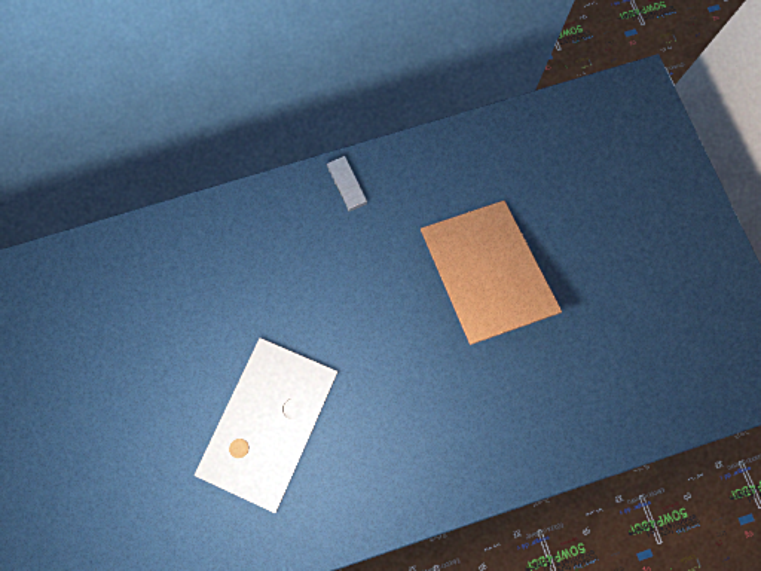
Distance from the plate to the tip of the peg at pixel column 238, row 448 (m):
0.007
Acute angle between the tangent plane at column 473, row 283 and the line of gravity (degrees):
77
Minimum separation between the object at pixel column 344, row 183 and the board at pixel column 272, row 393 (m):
0.228
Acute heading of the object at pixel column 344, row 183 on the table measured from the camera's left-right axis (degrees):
65
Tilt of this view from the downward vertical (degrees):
13
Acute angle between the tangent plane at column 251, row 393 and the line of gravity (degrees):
90
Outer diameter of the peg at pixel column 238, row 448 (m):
0.026
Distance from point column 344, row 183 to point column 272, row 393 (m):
0.329
